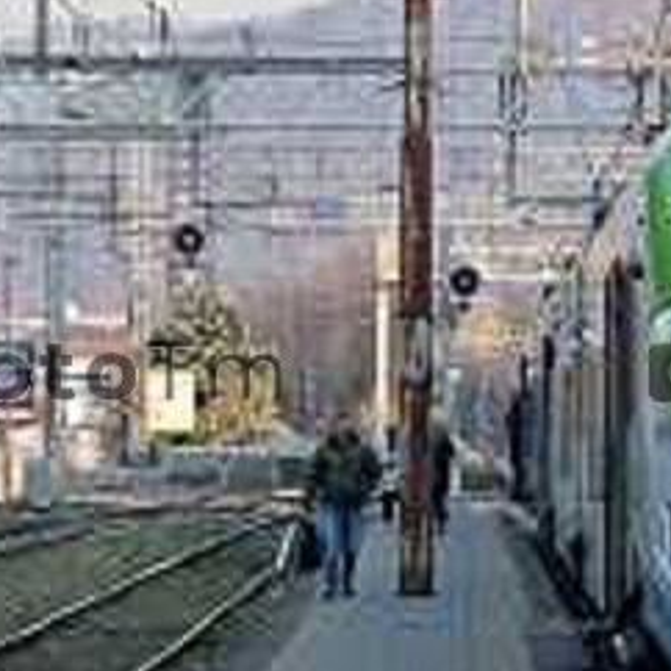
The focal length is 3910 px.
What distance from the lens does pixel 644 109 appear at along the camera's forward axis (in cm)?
3743

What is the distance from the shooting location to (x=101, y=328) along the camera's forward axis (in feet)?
255

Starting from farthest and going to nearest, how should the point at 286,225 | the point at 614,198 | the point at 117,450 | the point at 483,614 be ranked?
the point at 117,450 > the point at 286,225 > the point at 483,614 > the point at 614,198

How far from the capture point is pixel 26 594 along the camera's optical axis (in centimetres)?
3610

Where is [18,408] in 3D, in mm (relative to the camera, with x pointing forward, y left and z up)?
(63825, 5150, -1191)

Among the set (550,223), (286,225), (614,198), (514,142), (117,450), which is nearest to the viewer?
(614,198)

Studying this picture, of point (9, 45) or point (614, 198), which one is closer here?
point (614, 198)

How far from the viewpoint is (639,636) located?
18275 mm

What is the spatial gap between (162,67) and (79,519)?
1521cm

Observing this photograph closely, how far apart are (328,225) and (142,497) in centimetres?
749

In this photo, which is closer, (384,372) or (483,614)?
(483,614)

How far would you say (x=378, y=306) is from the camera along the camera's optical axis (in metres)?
68.8

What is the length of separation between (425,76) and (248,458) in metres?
43.2

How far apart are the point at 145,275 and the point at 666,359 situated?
165ft

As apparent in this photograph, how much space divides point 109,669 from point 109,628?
487 cm

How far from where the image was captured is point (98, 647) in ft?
91.9

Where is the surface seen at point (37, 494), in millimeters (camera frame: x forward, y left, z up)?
(65875, 4990, -2670)

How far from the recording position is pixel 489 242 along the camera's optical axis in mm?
65561

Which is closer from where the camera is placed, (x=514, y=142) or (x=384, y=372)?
(x=514, y=142)

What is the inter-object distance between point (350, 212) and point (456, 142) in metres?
2.73

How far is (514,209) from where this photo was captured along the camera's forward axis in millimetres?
49991

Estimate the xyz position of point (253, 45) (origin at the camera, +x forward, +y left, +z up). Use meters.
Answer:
(54.25, 1.13, 4.02)

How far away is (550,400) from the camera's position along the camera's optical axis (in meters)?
32.1
